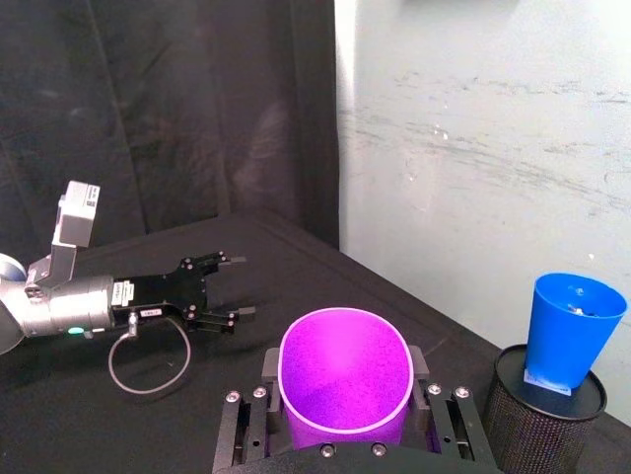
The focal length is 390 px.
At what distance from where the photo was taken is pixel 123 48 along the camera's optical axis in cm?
68.9

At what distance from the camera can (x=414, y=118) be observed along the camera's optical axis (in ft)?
2.793

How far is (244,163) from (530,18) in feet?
1.999

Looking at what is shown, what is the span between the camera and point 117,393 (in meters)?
0.443

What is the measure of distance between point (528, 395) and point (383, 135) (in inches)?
29.18

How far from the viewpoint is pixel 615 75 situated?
53.0cm

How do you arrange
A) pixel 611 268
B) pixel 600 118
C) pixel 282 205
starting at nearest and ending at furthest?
pixel 600 118, pixel 611 268, pixel 282 205

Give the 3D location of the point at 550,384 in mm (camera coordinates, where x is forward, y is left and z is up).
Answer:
(322, -197, -123)

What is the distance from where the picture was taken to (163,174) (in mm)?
809

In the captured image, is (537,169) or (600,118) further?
(537,169)

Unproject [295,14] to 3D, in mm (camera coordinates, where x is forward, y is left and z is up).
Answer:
(824, 41, 477)

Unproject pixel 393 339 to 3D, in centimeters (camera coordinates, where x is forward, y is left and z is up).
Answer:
(15.5, -3.2, -4.0)

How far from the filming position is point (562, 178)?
2.041 ft

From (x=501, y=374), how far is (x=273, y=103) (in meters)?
0.735

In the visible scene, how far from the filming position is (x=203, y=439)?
388mm

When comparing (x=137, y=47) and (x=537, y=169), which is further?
(x=137, y=47)

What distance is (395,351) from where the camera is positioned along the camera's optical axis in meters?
0.154

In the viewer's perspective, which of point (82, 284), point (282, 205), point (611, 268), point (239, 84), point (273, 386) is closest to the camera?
point (273, 386)

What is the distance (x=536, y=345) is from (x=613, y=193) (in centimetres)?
39.0

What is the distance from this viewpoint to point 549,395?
314 millimetres

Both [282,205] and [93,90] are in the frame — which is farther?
[282,205]

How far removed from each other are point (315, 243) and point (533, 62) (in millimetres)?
480

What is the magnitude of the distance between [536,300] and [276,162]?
0.725m
